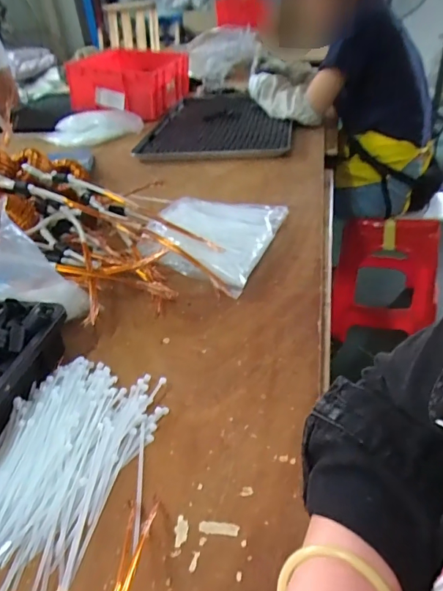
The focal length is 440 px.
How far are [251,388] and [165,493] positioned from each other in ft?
0.47

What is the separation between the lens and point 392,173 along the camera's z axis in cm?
136.6

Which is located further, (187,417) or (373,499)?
(187,417)

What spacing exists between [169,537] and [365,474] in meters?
0.17

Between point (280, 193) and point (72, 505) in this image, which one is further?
point (280, 193)

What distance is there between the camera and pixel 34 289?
1.679ft

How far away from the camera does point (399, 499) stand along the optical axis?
0.27m

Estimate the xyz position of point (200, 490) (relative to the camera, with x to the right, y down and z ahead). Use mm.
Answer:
(-19, 170, 387)

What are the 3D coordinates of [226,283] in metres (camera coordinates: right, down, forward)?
(0.007, -0.017, 0.619)

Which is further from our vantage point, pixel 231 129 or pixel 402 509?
pixel 231 129

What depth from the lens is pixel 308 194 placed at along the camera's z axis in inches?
34.63

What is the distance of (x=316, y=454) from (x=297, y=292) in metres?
0.32

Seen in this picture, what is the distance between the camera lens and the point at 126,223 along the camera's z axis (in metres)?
0.65

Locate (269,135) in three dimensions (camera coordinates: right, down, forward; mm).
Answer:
(136, -452, 1252)

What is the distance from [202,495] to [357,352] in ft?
4.17

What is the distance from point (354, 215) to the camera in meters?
1.43

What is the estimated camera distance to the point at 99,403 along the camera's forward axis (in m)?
0.45

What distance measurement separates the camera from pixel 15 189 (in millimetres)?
649

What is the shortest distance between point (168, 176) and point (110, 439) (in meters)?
0.70

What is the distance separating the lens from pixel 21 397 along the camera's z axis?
0.45 meters

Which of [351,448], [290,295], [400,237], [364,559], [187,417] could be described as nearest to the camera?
[364,559]

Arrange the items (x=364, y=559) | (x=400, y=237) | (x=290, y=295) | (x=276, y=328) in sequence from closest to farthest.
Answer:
(x=364, y=559) < (x=276, y=328) < (x=290, y=295) < (x=400, y=237)

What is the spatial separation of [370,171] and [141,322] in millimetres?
1026
